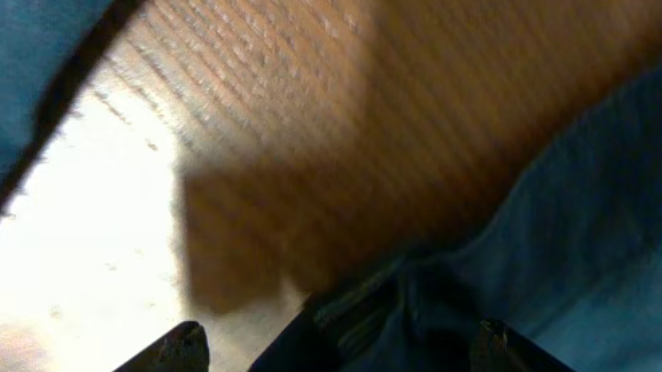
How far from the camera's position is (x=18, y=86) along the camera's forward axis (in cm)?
7.7

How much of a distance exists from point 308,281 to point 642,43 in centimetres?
10.3

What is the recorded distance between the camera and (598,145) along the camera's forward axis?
0.331 ft

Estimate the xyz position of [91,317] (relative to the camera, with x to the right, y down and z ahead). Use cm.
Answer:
(-5.6, 3.1, 10.2)

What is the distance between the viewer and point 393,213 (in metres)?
0.107

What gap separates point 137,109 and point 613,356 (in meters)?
0.130

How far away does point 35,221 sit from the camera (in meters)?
0.095

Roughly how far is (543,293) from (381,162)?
5.1 centimetres

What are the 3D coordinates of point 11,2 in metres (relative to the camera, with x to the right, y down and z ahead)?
(-0.051, -0.029, 0.070)

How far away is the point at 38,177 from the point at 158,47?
0.125ft

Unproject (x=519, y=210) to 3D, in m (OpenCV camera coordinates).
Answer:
(0.045, 0.006, 0.102)

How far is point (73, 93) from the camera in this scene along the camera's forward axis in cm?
9.1

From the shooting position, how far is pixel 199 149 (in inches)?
3.82

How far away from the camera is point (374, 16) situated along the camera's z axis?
0.096 meters

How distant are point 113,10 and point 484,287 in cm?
10.2

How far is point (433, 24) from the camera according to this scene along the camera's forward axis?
0.098 meters

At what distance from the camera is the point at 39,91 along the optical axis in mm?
81

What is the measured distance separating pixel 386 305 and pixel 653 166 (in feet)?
0.234
